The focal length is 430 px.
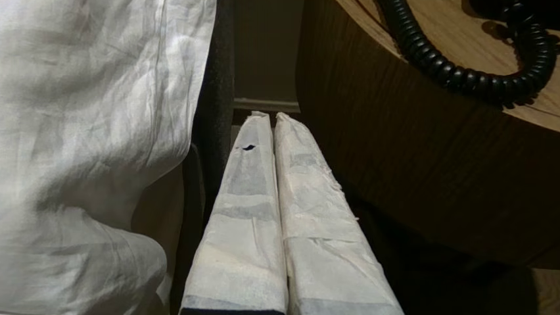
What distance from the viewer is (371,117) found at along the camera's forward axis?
1.041ft

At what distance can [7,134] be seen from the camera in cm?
18.0

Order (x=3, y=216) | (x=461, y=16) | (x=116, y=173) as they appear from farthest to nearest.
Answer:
(x=461, y=16) > (x=116, y=173) > (x=3, y=216)

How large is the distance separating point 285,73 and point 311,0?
0.50 meters

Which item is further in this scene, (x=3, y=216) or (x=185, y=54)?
(x=185, y=54)

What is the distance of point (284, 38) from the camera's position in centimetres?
76.8

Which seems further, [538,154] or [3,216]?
[538,154]

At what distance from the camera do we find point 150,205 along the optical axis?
1.111ft

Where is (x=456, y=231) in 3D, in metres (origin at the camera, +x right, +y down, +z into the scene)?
(0.134, 0.056, 0.347)

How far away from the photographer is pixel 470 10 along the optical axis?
0.31 metres

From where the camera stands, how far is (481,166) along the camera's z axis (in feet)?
0.94

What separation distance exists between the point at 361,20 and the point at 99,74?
0.556 ft

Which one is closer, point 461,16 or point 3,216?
point 3,216

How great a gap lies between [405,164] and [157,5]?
0.688ft

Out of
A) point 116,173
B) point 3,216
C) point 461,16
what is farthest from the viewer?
point 461,16

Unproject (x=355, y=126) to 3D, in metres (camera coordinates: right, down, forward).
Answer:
(0.057, -0.024, 0.337)

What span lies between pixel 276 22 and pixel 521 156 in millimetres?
543

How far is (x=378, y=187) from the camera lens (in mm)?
360

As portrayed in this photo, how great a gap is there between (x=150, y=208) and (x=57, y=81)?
0.15 m

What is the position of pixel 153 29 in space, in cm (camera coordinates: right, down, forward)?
(-8.4, -8.5, 27.8)

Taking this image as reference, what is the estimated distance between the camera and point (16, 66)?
0.615 feet

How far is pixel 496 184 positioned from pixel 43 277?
27.0 centimetres

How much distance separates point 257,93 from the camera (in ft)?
2.89
